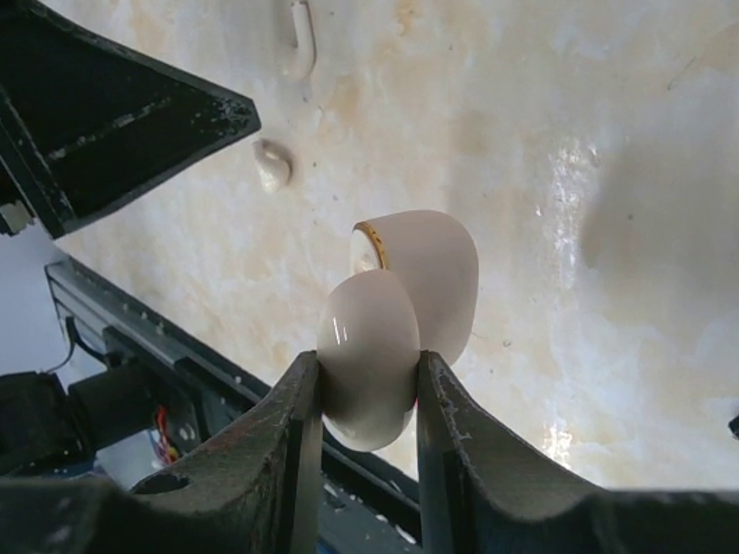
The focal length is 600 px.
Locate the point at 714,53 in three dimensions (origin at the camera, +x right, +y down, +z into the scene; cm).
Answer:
(8.4, -5.4, 14.2)

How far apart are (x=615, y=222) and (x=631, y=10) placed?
57 mm

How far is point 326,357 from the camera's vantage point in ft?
0.423

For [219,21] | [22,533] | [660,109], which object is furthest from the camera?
[219,21]

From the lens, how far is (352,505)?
0.345 m

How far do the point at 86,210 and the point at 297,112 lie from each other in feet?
0.363

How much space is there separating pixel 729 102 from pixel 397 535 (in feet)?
0.858

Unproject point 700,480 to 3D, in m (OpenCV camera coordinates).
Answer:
(0.101, 0.062, 0.177)

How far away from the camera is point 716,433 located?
16.9 centimetres

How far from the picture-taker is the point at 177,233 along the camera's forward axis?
1.379 feet

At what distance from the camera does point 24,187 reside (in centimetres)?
18.3

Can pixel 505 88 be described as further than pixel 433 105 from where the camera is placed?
No

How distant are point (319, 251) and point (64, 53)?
141 mm

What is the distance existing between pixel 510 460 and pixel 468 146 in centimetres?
14.4

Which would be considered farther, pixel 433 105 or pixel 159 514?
pixel 433 105

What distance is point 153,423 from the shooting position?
537 mm

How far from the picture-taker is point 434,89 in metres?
0.210

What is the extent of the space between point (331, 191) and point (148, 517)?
0.238 meters

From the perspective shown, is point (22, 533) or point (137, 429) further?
point (137, 429)

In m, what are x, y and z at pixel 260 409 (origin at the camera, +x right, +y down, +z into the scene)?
(-0.018, 0.023, 0.104)

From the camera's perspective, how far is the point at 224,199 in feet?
1.160

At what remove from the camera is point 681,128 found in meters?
0.152

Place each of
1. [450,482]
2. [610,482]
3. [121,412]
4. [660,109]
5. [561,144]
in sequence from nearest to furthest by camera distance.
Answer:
[450,482] → [660,109] → [561,144] → [610,482] → [121,412]
